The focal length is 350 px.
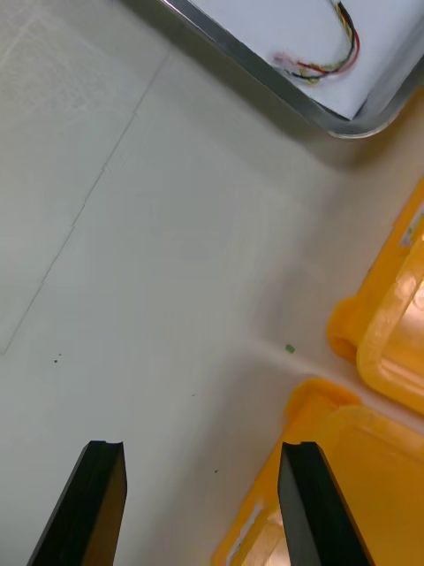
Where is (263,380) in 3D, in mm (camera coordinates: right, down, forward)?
(47, 77, 276)

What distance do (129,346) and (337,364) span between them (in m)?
0.165

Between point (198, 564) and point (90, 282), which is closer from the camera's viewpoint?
point (90, 282)

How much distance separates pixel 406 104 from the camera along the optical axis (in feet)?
0.848

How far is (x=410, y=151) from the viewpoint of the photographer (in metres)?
0.263

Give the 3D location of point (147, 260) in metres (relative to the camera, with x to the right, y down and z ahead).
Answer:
(-0.043, -0.017, 0.261)

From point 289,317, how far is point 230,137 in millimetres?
142

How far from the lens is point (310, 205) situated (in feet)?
0.863

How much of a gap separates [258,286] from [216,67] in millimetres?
163

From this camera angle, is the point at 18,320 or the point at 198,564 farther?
the point at 198,564

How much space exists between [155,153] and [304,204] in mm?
117

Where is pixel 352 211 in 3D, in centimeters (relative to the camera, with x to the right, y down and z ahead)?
(11.3, -5.4, 26.6)

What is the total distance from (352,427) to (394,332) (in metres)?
0.100

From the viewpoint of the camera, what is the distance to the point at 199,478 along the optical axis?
28.4 cm

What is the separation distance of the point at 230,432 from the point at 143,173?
0.695 ft

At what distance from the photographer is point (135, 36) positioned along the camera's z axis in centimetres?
24.7

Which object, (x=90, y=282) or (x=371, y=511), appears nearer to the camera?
(x=90, y=282)

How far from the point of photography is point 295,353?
0.276 metres

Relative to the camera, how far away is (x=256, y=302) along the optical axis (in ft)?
0.875

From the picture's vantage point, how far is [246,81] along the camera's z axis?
0.252m

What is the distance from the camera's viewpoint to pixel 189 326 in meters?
0.268
